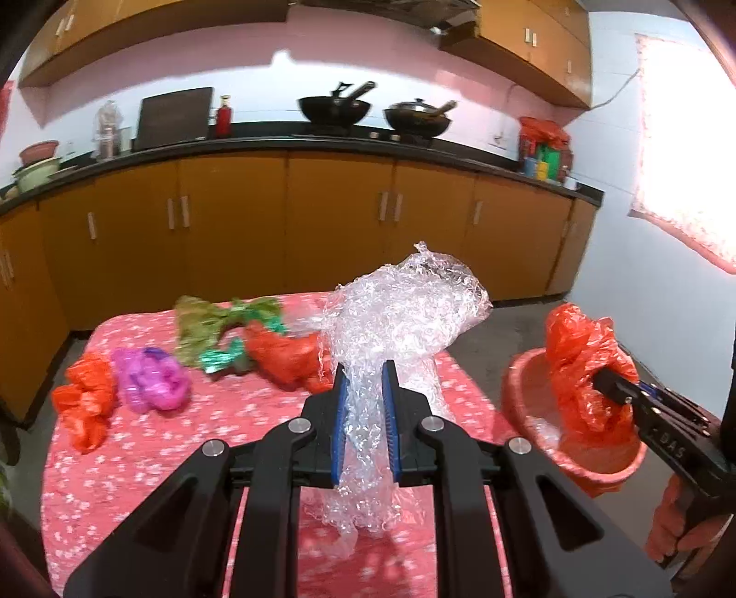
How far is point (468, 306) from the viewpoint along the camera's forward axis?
0.169 m

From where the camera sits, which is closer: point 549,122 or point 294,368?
point 294,368

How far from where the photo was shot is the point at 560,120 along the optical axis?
149.5 centimetres

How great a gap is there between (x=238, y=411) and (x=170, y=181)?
85.3 cm

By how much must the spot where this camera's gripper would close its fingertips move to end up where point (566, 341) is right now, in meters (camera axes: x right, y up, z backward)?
(0.155, 0.002, -0.049)

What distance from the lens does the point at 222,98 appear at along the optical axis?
96.0 centimetres

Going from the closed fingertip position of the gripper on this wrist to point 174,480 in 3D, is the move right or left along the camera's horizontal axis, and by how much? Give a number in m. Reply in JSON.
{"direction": "left", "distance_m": 0.048}

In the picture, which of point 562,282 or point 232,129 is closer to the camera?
point 232,129

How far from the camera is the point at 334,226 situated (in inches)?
39.01

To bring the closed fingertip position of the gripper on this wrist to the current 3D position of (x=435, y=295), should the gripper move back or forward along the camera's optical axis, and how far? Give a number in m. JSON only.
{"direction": "forward", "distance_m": 0.037}

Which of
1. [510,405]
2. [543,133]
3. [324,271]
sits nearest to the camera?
[510,405]

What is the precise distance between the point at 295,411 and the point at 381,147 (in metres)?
0.890

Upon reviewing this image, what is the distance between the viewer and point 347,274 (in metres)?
1.110

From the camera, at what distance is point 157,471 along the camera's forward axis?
175 millimetres

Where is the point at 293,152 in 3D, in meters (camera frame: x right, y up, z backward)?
(-0.241, 0.475, -0.815)

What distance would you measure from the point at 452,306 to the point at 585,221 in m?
1.919

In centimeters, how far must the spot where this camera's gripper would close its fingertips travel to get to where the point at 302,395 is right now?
19.7

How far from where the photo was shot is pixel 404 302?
0.161 metres

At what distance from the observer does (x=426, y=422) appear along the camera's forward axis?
7.6cm

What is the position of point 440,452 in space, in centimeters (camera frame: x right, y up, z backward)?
(1.9, -4.0, -6.5)

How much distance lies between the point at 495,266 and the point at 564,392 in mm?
1299

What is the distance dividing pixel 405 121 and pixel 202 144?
33.36 inches

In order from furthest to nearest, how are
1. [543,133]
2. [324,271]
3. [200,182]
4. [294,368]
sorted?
[543,133] > [324,271] > [200,182] > [294,368]

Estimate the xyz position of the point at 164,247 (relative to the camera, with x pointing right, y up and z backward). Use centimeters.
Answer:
(-72.3, 18.4, -81.1)

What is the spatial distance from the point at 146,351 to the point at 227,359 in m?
0.099

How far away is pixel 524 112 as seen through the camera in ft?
4.889

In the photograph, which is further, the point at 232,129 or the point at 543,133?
the point at 543,133
